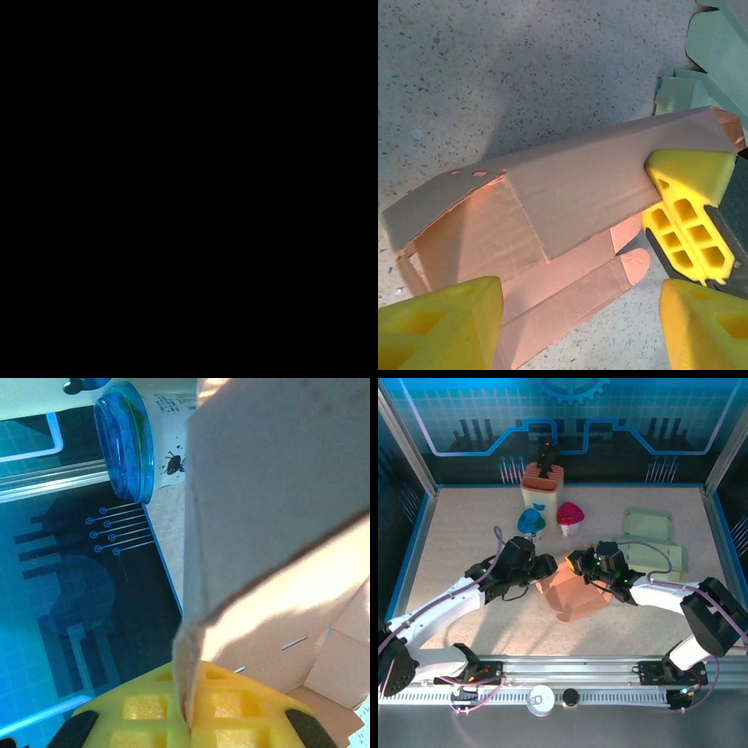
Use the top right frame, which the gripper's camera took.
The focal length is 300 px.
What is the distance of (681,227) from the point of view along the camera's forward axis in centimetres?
13.7

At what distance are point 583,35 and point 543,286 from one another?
246 millimetres

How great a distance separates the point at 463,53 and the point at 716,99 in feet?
1.091

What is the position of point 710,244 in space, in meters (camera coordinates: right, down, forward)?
(0.065, 0.026, 0.128)

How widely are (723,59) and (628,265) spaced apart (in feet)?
1.068

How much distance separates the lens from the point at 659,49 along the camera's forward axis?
36.4cm

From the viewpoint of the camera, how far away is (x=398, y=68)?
20.9 cm

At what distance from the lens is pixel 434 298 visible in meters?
0.076

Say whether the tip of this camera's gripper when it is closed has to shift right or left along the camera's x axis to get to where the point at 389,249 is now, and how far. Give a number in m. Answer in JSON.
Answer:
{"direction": "left", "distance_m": 0.122}

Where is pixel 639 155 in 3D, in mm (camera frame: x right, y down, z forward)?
(37, -14, 143)

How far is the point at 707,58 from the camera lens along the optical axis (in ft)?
1.295

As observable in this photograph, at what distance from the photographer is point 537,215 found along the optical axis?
0.363ft

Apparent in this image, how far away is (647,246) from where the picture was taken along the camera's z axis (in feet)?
1.154

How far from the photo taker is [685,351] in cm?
7.2

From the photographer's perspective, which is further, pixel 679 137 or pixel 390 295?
pixel 390 295

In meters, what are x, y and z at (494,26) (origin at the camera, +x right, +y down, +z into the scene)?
(-0.056, -0.130, 0.247)

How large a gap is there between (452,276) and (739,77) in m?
0.498

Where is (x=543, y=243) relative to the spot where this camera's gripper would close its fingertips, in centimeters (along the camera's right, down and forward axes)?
(-1.3, -1.3, 1.5)

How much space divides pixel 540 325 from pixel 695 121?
0.215 metres

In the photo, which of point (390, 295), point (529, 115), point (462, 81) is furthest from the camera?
point (529, 115)

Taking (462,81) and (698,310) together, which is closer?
(698,310)

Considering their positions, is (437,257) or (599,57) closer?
(437,257)

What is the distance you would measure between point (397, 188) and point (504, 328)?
0.140 m

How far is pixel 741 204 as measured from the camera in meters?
0.124

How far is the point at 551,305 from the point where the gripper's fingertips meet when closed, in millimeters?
199

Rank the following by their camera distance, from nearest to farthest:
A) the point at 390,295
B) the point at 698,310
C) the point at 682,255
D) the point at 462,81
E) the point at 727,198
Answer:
1. the point at 698,310
2. the point at 727,198
3. the point at 682,255
4. the point at 390,295
5. the point at 462,81

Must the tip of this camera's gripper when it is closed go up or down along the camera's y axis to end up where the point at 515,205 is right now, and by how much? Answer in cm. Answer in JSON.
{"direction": "up", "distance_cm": 2.6}
